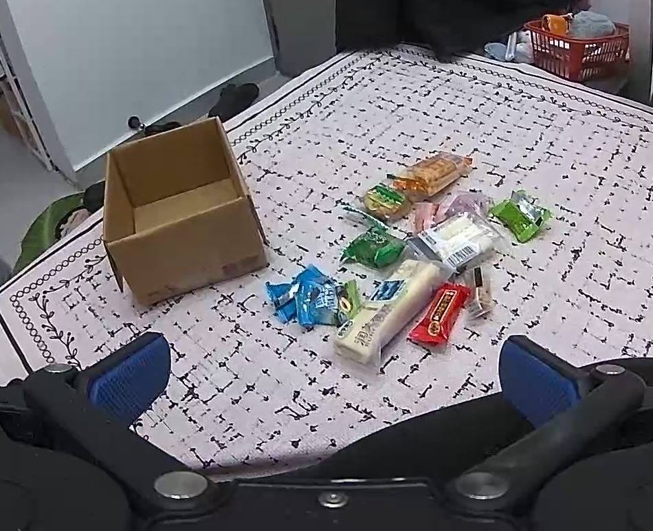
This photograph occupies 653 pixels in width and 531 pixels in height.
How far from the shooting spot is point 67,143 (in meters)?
1.449

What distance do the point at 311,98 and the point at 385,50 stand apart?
19.0 cm

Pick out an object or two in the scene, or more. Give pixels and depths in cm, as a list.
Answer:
- long white snack bar [388,311]: 43.3 cm

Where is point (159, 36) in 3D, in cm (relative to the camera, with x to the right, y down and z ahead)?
(-55.5, -74.1, 150.6)

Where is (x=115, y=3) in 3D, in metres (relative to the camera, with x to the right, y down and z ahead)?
(-0.658, -0.790, 1.337)

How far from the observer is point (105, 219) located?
1.628ft

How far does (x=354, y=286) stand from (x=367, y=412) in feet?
0.434

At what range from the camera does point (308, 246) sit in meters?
0.564

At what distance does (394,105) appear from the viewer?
733 millimetres

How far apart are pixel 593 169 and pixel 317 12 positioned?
52.82 inches

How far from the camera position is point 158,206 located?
2.143ft

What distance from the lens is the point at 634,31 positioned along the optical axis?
654mm

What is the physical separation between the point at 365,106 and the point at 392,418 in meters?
0.505

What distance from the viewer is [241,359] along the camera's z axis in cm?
46.6

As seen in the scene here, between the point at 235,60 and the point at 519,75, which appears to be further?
the point at 235,60

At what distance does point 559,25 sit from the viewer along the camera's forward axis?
759 millimetres

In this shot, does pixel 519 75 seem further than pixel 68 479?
Yes

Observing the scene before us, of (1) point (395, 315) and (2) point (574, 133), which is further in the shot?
(2) point (574, 133)
